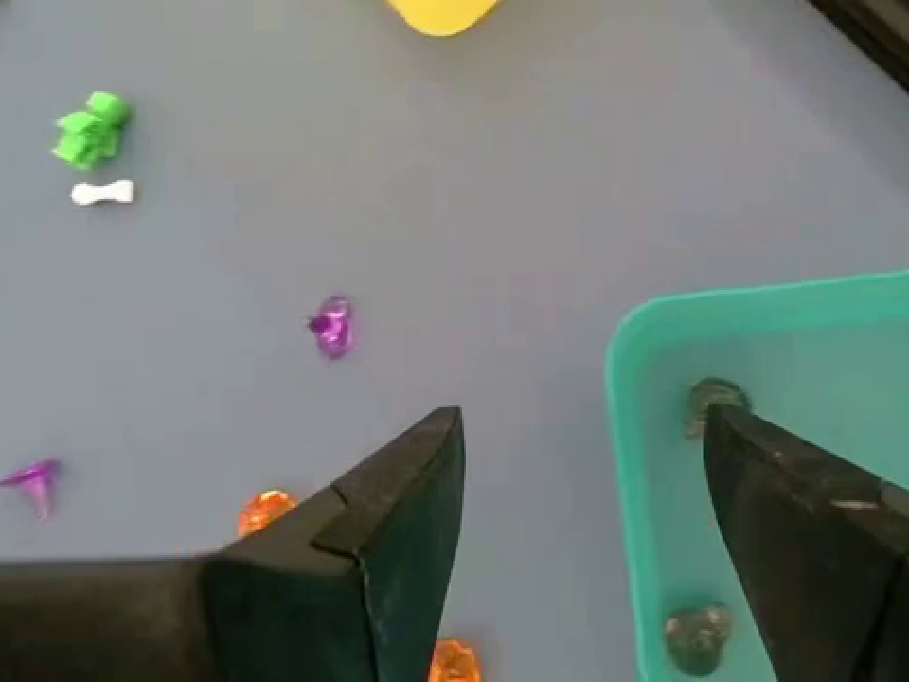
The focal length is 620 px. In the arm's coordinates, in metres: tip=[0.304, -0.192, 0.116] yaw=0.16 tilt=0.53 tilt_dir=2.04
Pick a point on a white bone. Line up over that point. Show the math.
White bone: at (120, 190)
Going straight down, the gripper lands at: (609, 436)
Gap right in the picture ≈ -0.203 m
Gap up in the picture ≈ 0.103 m
Picture right, in the arm's axes = (cos(yaw), sin(yaw)) = (cos(0.16), sin(0.16)) = (0.987, 0.159)
Picture up, in the arm's axes = (-sin(yaw), cos(yaw)) = (-0.159, 0.987)
Move = gap right · picture right + gap up · picture up = -0.203 · (0.987, 0.159) + 0.103 · (-0.159, 0.987) = (-0.217, 0.069) m
Goal = tip + move = (0.304, -0.192) + (-0.217, 0.069) = (0.087, -0.123) m
Length of the move = √((-0.217)² + 0.069²) = 0.228 m
Lined up to begin with (within 0.02 m)? 0.228 ≥ 0.02, so no
